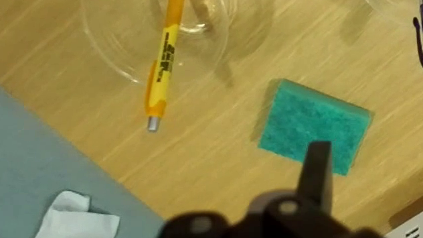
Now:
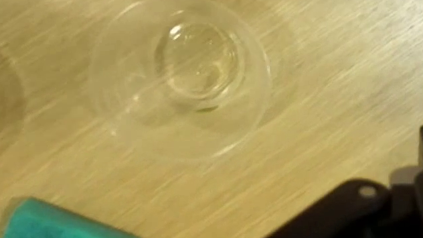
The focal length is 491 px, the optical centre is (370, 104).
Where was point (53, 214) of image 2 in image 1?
[304, 91]
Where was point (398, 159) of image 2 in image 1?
out of view
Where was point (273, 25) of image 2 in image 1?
out of view
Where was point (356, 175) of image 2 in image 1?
out of view
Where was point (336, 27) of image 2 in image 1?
out of view
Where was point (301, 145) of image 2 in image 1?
out of view
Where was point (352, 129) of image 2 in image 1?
out of view
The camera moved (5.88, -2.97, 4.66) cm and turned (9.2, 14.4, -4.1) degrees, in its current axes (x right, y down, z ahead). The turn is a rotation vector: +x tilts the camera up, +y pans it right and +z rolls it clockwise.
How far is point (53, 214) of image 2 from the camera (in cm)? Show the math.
Match in image 1: (304, 91)
Lens distortion: small
Corrected for the turn = (304, 91) rotated by (-9.2, -14.4, 4.1) degrees = (168, 163)
Shift in x = 168 - 53 = 115 px
Pixels from centre = 168 - 370 = -202 px
Depth = (focal length * move right - pixels from centre * move ahead) / shift = (491 * 5.88 - (-202) * 4.66) / 115 = (2887.08 - (-941.32)) / 115 = 3828.4 / 115 = 33.3 cm
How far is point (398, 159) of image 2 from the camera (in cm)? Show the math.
Match in image 1: out of view, so can't triangulate
Estimated depth: about 40.1 cm
